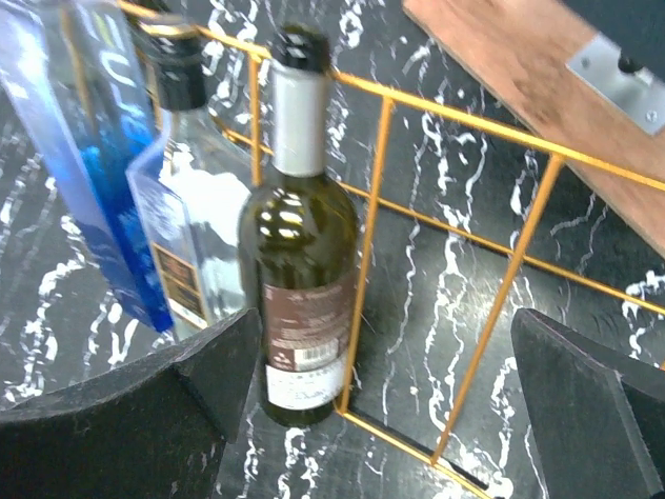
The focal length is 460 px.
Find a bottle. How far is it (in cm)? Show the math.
Pixel: (299, 226)
Opposite edges: (239, 225), (358, 225)
Apparent size = 358 - 239 = 119 px
Physical size ≈ 6.8 cm
Distance from the camera = focal length * physical size / apparent size = 460 * 6.8 / 119 = 26.3 cm
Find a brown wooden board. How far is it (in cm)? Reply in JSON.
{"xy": [512, 39], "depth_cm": 42.5}
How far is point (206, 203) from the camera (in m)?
0.290
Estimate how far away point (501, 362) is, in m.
0.378
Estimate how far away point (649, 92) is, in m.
0.381
